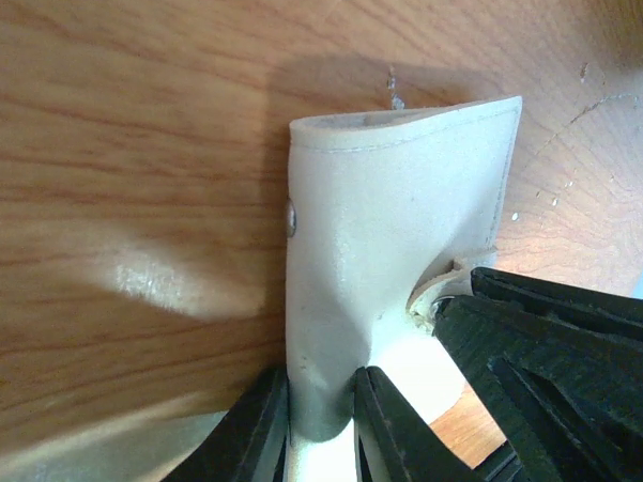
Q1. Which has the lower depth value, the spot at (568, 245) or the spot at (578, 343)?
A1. the spot at (578, 343)

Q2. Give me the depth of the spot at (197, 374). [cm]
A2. 7.3 cm

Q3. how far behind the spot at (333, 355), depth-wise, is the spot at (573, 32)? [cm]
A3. 3.4 cm

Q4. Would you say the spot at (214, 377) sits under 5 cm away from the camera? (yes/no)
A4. no

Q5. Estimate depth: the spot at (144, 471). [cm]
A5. 7.5 cm

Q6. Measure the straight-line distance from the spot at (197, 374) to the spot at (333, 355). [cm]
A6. 2.6 cm

